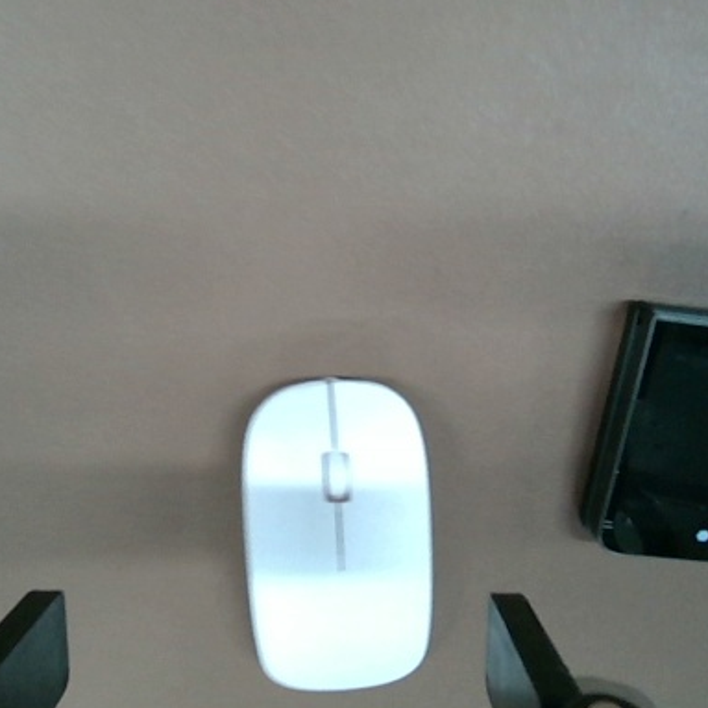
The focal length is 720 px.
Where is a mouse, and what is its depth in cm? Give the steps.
Position in the image: (335, 448)
Endpoints: (244, 539), (430, 528)
Size in pixels = sqrt((430 - 244)**2 + (539 - 528)**2) = 186 px
Physical size ~ 5.6 cm
Distance from the camera = focal length * physical size / size in pixels = 720 * 5.6 / 186 = 21.7 cm
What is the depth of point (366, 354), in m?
0.226
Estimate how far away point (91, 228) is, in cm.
21.2
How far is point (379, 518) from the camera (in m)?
0.215
